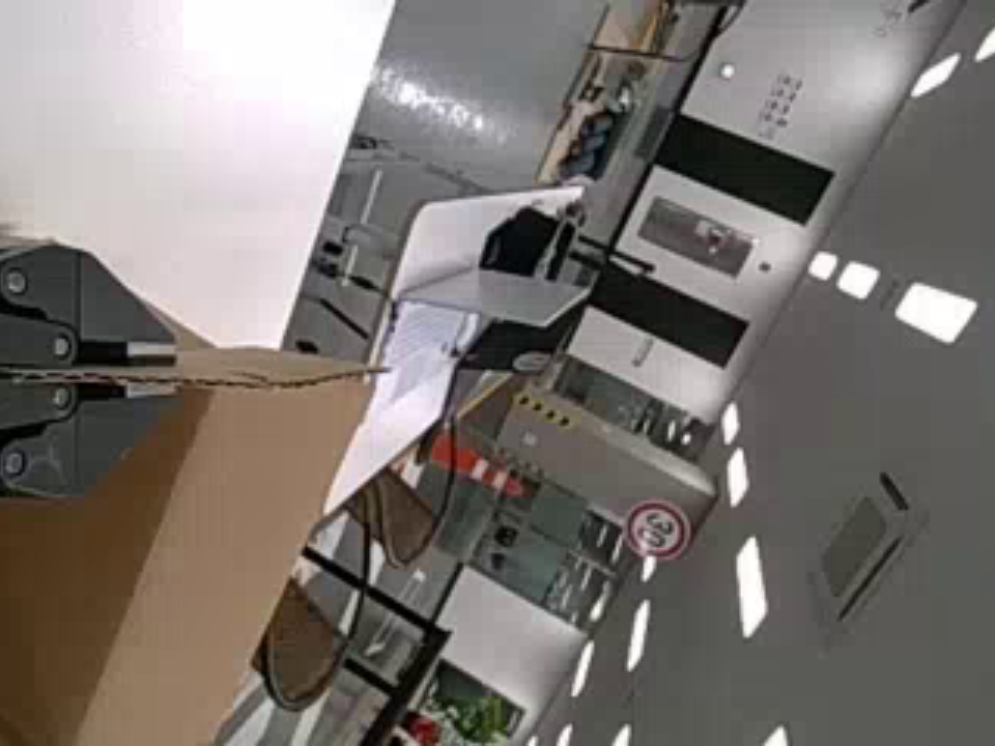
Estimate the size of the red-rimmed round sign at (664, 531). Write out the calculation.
Physical size: about 46.2 cm
Edge pixels: (626, 531), (688, 531)
Size in pixels = 688 - 626 = 62 px
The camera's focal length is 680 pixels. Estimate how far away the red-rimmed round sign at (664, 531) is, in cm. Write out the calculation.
Distance = focal length * physical size / size in pixels = 680 * 46.2 / 62 = 506.7 cm
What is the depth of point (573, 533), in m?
11.91
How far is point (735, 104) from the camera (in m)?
9.18
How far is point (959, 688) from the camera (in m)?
2.56
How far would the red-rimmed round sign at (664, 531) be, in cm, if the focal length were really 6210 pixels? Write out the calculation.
Distance = focal length * physical size / size in pixels = 6210 * 46.2 / 62 = 4627.5 cm
